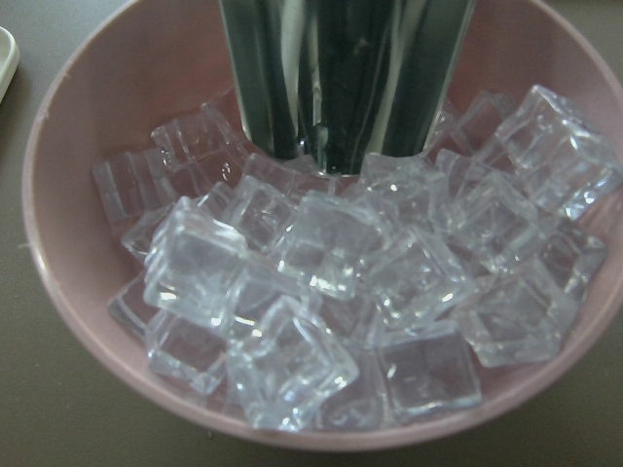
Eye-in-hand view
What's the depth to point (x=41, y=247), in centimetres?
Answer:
Approx. 13.5 cm.
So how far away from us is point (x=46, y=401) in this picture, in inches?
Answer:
Approx. 8.2 in.
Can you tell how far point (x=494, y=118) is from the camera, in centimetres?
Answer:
Approx. 19.5 cm.
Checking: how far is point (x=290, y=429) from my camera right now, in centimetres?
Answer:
Approx. 12.2 cm.
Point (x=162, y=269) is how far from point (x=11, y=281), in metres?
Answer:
Approx. 0.166 m.
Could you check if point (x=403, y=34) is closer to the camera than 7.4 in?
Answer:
Yes.
